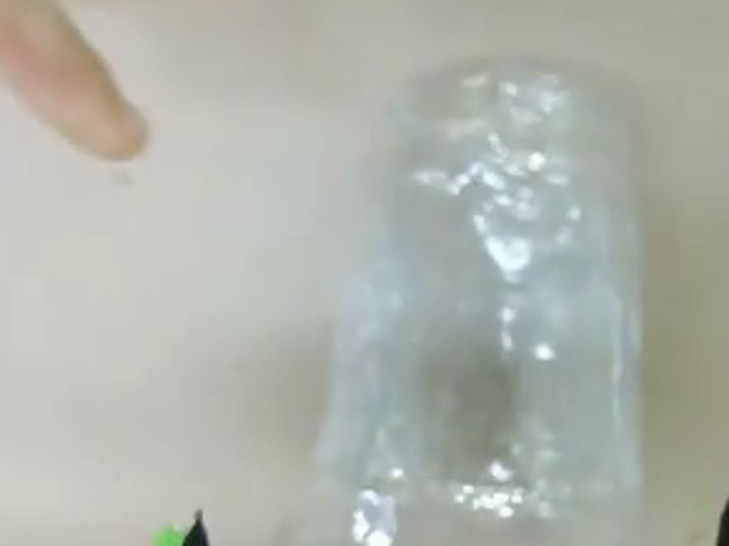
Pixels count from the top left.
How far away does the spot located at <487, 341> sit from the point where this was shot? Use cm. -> The depth is 23.5cm.
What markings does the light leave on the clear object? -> Bright white glints
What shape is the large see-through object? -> It is long and roughly cylindrical, with a rounded top end.
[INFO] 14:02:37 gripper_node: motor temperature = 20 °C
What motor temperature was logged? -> The logged motor temperature was 20 °C.
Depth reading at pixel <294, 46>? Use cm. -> Close to 23.7cm.
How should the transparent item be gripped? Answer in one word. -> Gently
